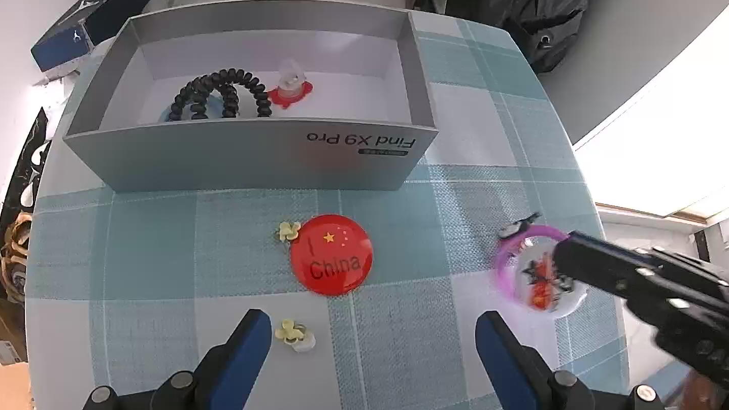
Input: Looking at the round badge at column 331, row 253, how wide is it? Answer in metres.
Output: 0.041 metres
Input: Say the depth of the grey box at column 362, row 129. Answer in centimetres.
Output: 12.2 centimetres
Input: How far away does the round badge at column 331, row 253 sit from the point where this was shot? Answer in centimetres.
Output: 15.7 centimetres
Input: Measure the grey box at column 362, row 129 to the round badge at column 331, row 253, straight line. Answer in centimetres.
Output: 6.5 centimetres
